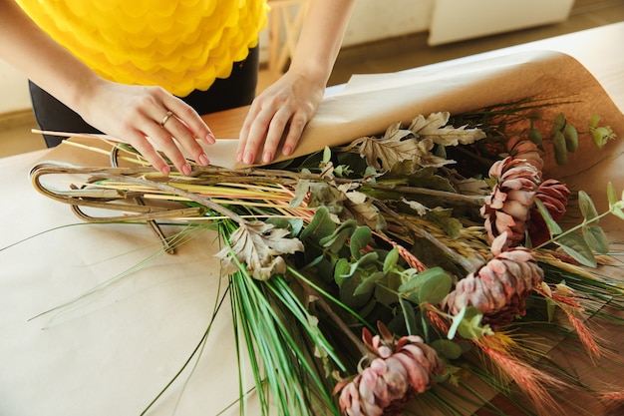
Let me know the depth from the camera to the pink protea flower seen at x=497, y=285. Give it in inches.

31.2 in

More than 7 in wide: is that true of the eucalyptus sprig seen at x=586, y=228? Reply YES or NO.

NO

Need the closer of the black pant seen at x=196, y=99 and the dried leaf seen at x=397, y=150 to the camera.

The dried leaf

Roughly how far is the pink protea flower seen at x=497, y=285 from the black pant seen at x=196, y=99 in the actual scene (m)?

0.679 m

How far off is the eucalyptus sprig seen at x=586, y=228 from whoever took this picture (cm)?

88.9 cm

